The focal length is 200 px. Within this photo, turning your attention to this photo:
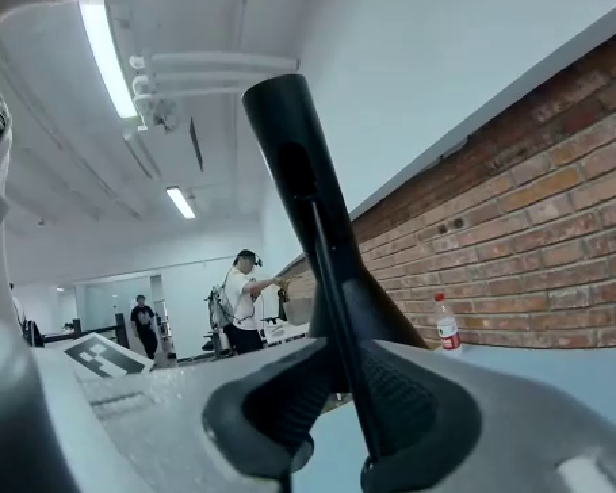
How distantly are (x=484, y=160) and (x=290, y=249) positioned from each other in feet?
6.503

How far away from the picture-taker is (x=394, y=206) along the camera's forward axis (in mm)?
833

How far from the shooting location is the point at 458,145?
0.486m

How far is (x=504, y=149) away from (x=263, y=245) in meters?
4.664

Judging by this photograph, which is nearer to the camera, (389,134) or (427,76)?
(427,76)

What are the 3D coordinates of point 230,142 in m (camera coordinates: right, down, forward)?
(-1.104, -1.423, 2.638)

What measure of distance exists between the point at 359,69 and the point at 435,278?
0.928 metres

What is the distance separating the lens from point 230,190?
151.87 inches

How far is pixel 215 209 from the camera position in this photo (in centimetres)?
452.7

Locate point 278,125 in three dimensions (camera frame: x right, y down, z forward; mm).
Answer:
(-21, -76, 119)

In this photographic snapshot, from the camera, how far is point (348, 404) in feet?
1.687

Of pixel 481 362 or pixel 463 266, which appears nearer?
pixel 481 362

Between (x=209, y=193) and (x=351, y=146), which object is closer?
(x=351, y=146)

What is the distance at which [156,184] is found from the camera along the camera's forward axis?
3246 mm

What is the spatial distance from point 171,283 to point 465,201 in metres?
5.145

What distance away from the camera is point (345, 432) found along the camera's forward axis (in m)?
0.393

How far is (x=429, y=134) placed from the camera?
0.472 meters

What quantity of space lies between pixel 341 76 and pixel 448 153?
0.669 m

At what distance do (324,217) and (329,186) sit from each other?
2.1cm

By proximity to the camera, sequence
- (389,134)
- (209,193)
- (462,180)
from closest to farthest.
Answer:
(462,180) < (389,134) < (209,193)

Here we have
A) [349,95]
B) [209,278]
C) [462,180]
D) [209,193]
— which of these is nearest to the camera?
[462,180]

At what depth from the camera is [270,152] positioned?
0.124 metres

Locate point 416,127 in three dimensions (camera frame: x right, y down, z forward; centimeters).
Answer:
(31.9, -36.3, 51.1)
